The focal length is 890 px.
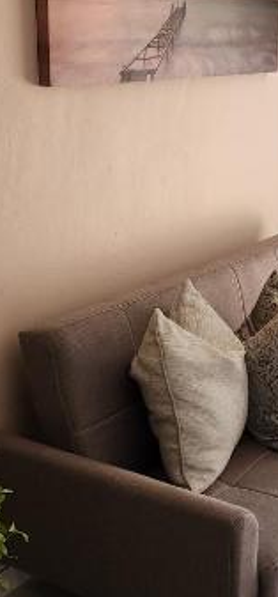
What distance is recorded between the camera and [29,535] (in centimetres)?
234

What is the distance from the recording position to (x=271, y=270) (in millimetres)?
3180

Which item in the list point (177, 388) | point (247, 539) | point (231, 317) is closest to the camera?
point (247, 539)

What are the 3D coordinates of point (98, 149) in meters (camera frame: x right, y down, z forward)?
(-0.12, -0.44, 2.70)

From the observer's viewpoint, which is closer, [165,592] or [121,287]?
[165,592]

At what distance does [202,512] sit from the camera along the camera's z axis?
1.99 meters

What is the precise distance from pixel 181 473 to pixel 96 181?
36.7 inches

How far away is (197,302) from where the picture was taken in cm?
265

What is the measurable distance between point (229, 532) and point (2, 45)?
133cm

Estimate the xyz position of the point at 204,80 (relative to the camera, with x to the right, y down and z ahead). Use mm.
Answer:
(230, -760, 3182)

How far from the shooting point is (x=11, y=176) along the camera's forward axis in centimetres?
239

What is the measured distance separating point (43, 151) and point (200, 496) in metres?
1.05

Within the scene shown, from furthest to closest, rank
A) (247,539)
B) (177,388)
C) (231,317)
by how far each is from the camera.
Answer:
(231,317) > (177,388) > (247,539)

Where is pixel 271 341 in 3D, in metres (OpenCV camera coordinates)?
(0.40, 0.13, 2.67)

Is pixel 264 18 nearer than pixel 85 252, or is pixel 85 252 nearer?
pixel 85 252

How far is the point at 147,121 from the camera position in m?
2.90

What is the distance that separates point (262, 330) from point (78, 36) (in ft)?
3.33

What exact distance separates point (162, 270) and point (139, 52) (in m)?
0.74

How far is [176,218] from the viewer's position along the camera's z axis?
10.3ft

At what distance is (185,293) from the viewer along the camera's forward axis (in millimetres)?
2656

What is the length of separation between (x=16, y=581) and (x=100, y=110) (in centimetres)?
141

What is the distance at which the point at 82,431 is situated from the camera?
2.32 meters

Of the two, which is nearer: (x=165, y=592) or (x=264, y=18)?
(x=165, y=592)
